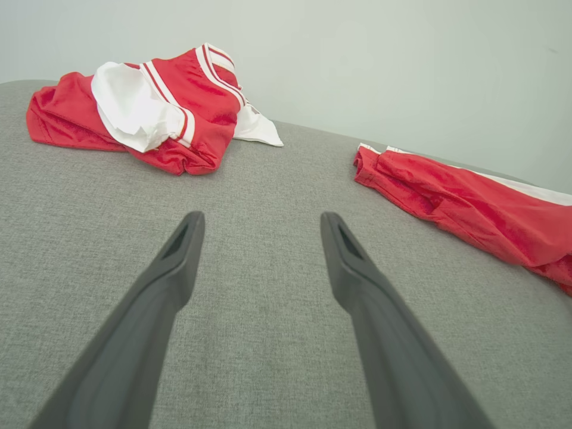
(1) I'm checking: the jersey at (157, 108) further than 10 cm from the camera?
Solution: Yes.
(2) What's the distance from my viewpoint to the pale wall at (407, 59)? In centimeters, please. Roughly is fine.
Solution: About 59 cm from the camera.
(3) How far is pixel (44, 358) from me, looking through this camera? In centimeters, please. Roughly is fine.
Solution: 14 cm from the camera.
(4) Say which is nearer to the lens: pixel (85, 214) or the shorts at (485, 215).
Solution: That would be pixel (85, 214).
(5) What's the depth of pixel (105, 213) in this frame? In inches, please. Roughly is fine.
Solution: It's about 8 in away.
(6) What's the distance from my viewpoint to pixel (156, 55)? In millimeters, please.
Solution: That's 508 mm.
